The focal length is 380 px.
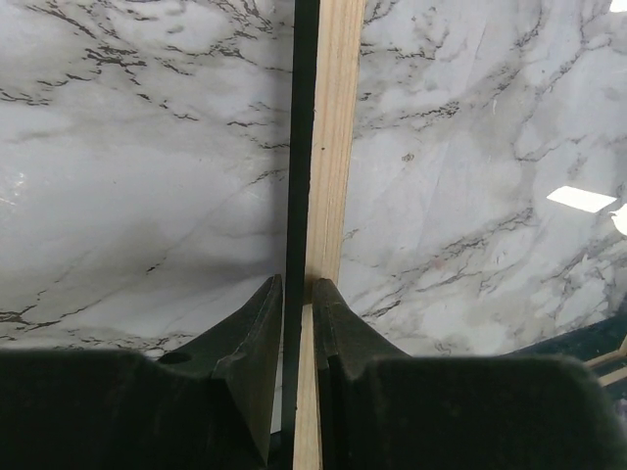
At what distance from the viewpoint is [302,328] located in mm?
153

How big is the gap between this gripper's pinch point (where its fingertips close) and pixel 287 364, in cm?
4.5

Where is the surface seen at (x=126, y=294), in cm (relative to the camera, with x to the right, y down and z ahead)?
(-7.0, 2.0, 14.1)

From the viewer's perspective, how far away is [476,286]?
23.2 cm

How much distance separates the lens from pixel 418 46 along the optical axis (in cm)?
15.0

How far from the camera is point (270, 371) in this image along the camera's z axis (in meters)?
0.107

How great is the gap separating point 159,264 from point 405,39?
12.6 centimetres

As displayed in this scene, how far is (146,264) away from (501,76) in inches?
6.74

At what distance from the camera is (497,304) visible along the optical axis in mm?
250

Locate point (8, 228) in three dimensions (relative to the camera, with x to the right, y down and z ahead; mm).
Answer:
(-94, -3, 116)

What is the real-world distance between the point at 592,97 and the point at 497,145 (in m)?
0.068

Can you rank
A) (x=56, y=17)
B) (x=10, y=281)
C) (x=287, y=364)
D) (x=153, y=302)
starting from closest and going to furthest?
(x=56, y=17)
(x=10, y=281)
(x=153, y=302)
(x=287, y=364)

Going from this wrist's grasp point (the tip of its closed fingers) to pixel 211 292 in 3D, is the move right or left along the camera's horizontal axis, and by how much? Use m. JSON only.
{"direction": "left", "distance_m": 0.036}

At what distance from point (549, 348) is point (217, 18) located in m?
0.333

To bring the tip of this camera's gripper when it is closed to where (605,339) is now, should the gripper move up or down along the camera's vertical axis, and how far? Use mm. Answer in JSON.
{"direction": "down", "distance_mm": 73}

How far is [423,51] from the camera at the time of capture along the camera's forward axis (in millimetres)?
151

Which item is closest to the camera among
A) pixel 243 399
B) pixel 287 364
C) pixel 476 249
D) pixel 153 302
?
pixel 243 399

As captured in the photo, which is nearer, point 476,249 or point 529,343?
point 476,249

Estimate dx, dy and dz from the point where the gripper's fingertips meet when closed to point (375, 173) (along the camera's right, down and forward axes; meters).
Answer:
(0.032, -0.047, 0.017)

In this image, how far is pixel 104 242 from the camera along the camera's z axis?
0.130m

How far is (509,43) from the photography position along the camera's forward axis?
0.548 ft

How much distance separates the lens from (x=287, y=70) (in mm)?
132

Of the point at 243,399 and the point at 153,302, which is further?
the point at 153,302

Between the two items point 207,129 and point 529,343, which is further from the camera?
point 529,343

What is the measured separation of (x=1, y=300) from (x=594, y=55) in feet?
0.911

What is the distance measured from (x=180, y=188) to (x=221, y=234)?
0.024m

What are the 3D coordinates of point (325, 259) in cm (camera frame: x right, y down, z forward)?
(0.4, 0.8, 14.6)
